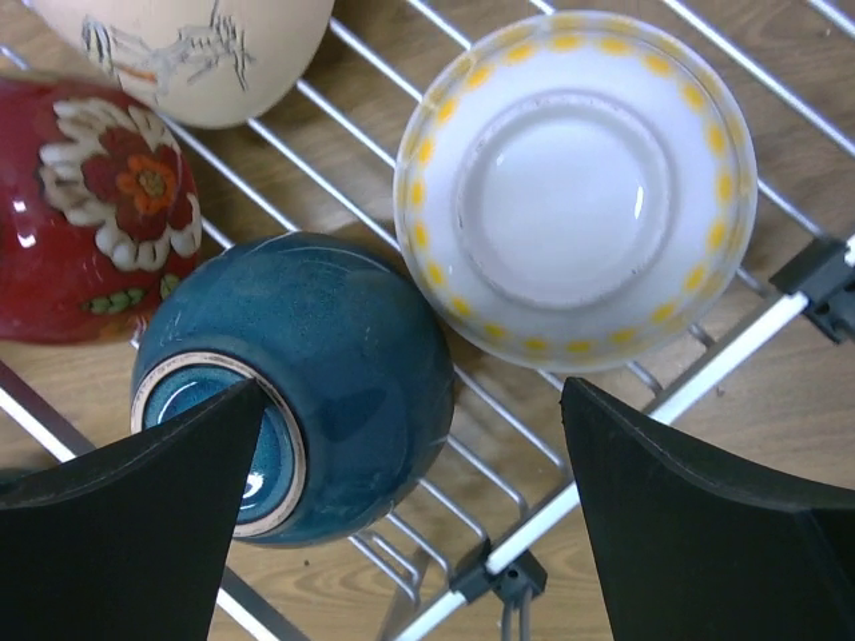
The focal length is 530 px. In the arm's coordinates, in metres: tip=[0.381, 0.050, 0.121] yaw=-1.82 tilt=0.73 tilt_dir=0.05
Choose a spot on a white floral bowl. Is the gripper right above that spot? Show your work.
White floral bowl: pixel (577, 167)
Where the gripper would land: (446, 353)
Gap right in the picture: about 0.043 m
Gap up in the picture: about 0.061 m
Picture right, in the arm's axes = (cos(yaw), sin(yaw)) = (cos(-1.82), sin(-1.82)) = (-0.247, -0.969)
Picture up, in the arm's axes = (-sin(yaw), cos(yaw)) = (0.969, -0.247)
Move = gap right * picture right + gap up * picture up = 0.043 * (-0.247, -0.969) + 0.061 * (0.969, -0.247) = (0.048, -0.057) m
Goal = tip + move = (0.381, 0.050) + (0.048, -0.057) = (0.429, -0.007) m
Length of the move = sqrt(0.048^2 + (-0.057)^2) = 0.075 m
Lined up (within 0.02 m)? 0.075 >= 0.02, so no
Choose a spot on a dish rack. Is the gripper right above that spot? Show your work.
Dish rack: pixel (502, 557)
Where the gripper would land: (446, 353)
Gap right in the picture: about 0.023 m
Gap up in the picture: about -0.075 m
Picture right, in the arm's axes = (cos(yaw), sin(yaw)) = (cos(-1.82), sin(-1.82)) = (-0.247, -0.969)
Picture up, in the arm's axes = (-sin(yaw), cos(yaw)) = (0.969, -0.247)
Move = gap right * picture right + gap up * picture up = 0.023 * (-0.247, -0.969) + (-0.075) * (0.969, -0.247) = (-0.078, -0.004) m
Goal = tip + move = (0.381, 0.050) + (-0.078, -0.004) = (0.303, 0.046) m
Length of the move = sqrt((-0.078)^2 + (-0.004)^2) = 0.078 m
Lined up (within 0.02 m)? 0.078 >= 0.02, so no
